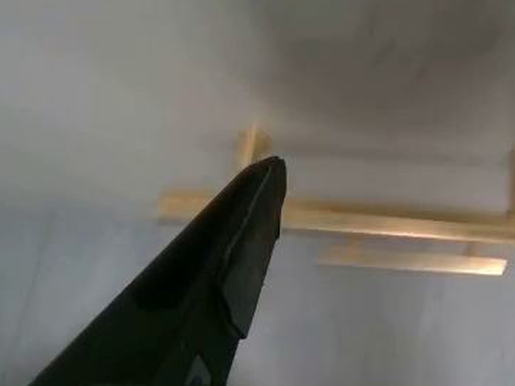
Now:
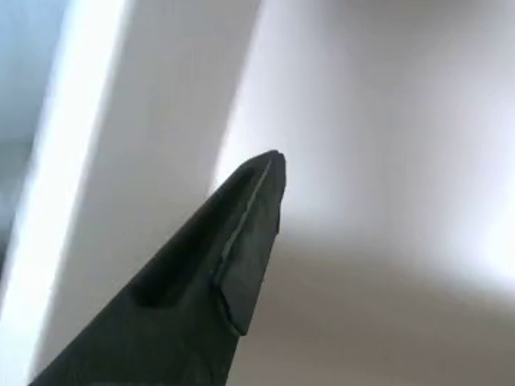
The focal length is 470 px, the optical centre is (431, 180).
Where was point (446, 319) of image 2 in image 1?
out of view
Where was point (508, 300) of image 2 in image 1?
out of view
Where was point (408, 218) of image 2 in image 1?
out of view
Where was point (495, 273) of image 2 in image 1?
out of view
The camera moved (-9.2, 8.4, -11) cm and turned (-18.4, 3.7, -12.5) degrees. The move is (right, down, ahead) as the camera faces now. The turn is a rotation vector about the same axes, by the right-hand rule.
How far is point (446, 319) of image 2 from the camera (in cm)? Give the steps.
Match in image 1: out of view, so can't triangulate
Depth ≈ 33.2 cm
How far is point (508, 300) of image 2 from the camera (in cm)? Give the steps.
Match in image 1: out of view, so can't triangulate
Depth ≈ 33.1 cm
